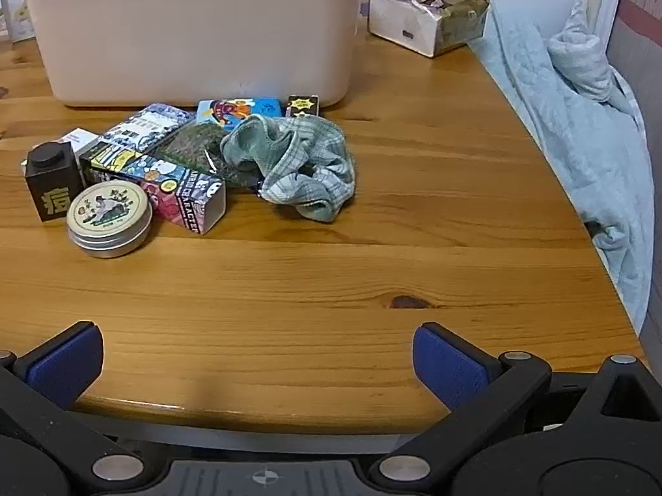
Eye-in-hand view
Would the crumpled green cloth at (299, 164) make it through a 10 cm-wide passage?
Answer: yes
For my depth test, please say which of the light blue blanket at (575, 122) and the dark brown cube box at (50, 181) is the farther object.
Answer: The light blue blanket is the farther one.
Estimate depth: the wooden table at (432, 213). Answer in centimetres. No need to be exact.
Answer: Roughly 31 cm.
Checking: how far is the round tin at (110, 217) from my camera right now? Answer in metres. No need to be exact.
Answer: Its depth is about 0.28 m.
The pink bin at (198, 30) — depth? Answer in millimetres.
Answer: 354 mm from the camera.
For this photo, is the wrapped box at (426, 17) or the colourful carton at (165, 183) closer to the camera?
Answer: The colourful carton is closest.
